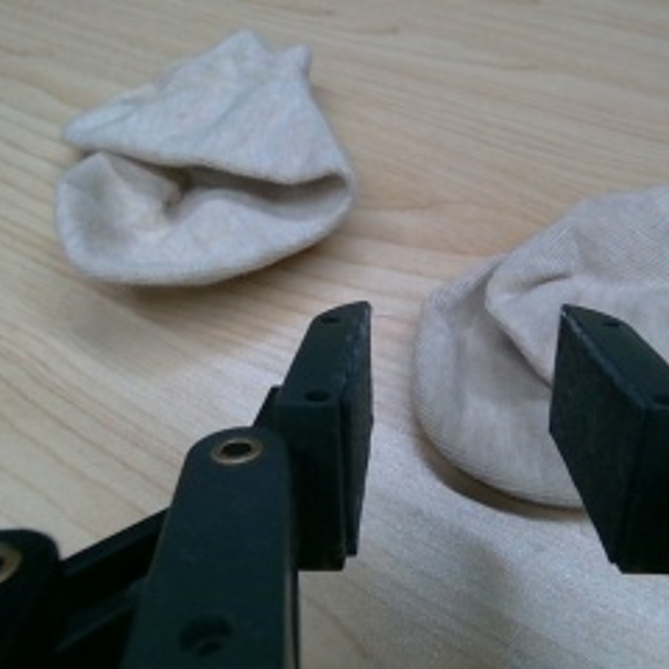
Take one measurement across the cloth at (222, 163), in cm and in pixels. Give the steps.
Actual size ~ 7.9 cm
Edges: (62, 244), (322, 114)
Size in the image = sqrt((322 - 62)**2 + (244 - 114)**2) = 291 px
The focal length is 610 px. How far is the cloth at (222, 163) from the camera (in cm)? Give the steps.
Depth = focal length * actual size / size in the image = 610 * 7.9 / 291 = 16.6 cm
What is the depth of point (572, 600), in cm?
12.2
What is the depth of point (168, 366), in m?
0.152
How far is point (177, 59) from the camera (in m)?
0.243
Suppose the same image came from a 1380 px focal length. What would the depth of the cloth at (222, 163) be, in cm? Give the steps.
Depth = focal length * actual size / size in the image = 1380 * 7.9 / 291 = 37.5 cm
